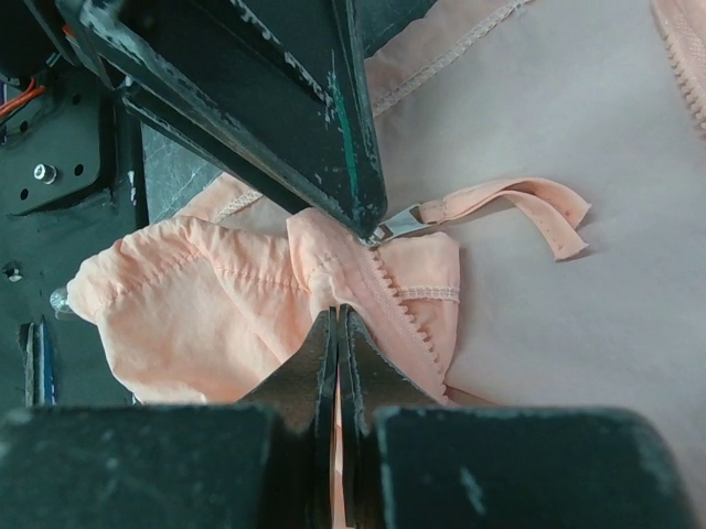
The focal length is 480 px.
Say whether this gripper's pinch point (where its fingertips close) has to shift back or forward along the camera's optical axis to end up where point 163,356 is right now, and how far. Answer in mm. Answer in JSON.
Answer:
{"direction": "forward", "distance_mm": 20}

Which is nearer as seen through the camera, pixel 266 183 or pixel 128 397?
pixel 266 183

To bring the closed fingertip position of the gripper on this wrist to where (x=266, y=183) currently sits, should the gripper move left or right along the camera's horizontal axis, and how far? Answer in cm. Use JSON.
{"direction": "left", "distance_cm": 2.4}

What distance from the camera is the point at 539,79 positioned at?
16.3cm

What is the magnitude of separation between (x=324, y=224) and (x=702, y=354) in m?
0.114

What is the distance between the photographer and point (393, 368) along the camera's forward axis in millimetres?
97

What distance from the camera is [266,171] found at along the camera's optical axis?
125 millimetres

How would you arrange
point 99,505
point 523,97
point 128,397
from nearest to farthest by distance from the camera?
point 99,505
point 523,97
point 128,397

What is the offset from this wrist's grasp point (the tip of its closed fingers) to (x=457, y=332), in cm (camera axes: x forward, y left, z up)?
(0.7, -3.8, -0.5)

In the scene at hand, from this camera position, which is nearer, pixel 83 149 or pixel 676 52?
pixel 676 52

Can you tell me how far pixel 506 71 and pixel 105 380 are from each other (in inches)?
8.26

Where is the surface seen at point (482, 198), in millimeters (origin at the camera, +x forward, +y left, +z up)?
(158, -42, 22)

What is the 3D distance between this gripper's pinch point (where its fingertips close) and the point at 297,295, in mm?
20

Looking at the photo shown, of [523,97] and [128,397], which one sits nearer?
[523,97]

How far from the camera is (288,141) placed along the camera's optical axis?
0.394 ft

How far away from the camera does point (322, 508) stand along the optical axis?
2.43 inches

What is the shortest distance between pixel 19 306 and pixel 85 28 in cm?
19.9

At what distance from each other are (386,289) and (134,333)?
93mm

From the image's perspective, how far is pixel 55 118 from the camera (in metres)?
0.244

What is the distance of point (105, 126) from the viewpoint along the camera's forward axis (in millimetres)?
234

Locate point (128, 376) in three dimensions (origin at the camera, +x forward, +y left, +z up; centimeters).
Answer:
(16.7, 8.0, -4.0)

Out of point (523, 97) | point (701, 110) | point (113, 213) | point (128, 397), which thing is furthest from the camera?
point (113, 213)

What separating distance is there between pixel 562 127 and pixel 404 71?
2.46 inches

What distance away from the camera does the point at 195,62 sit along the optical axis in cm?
10.4

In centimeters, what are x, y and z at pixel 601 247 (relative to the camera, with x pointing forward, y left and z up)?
(14.6, -7.5, 0.5)

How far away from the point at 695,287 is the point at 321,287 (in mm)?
107

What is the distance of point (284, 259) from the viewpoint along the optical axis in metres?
0.165
